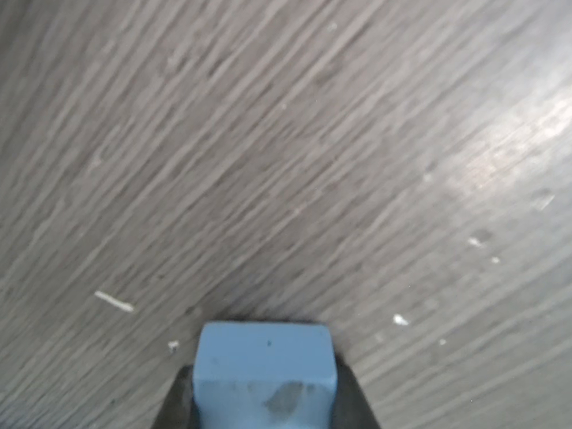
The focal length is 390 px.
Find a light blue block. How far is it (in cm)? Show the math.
Location: (264, 366)
Endpoints: (201, 426), (329, 426)
Size in pixels = 329 - 201 = 128 px
Real size ~ 2.6 cm
Depth = focal length * real size / size in pixels = 390 * 2.6 / 128 = 7.9 cm
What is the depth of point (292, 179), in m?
0.074
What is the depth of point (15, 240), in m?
0.089
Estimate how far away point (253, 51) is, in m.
0.065
